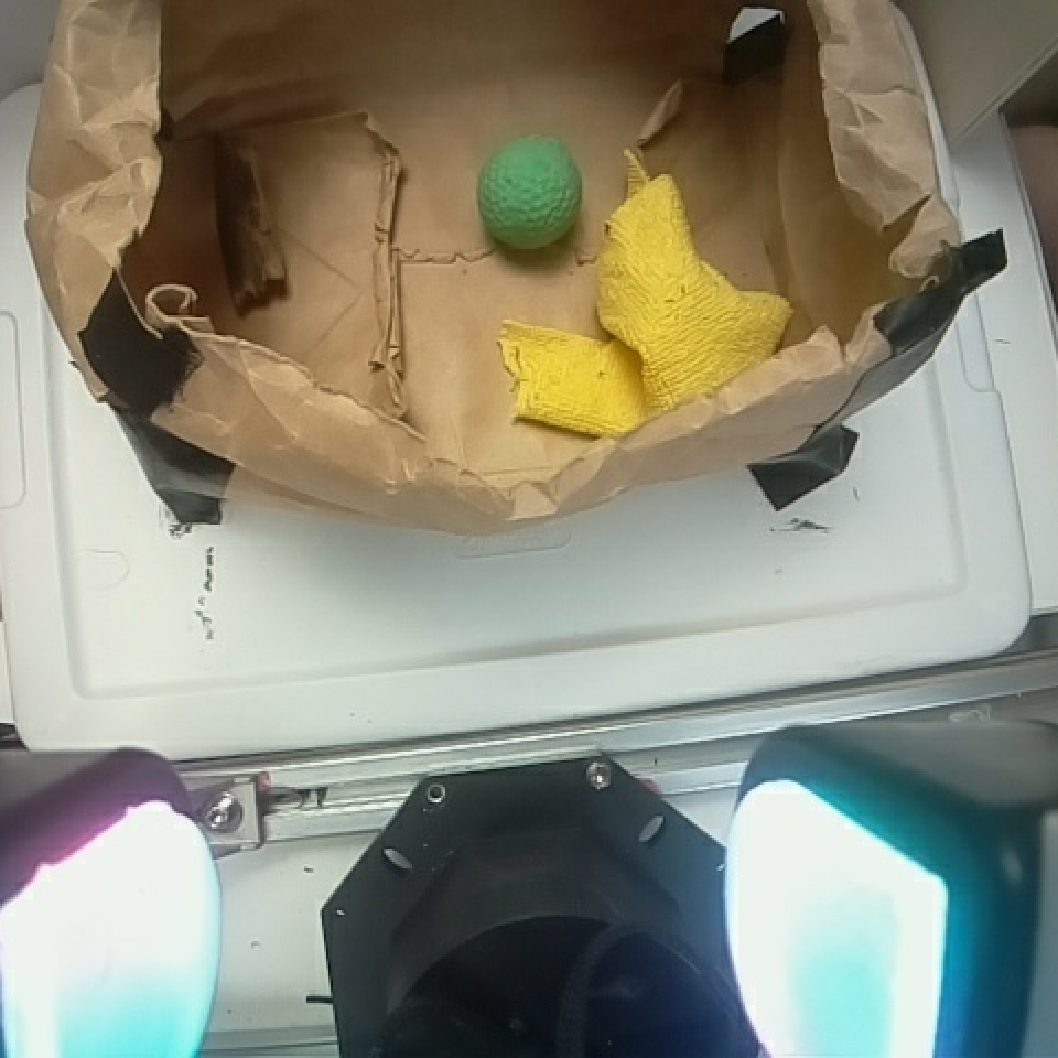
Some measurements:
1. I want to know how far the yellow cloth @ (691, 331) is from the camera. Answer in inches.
9.5 inches
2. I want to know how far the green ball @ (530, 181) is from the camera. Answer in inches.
10.4 inches
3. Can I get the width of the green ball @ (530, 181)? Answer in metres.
0.039 metres
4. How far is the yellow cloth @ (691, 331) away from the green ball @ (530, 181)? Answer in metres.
0.084 metres
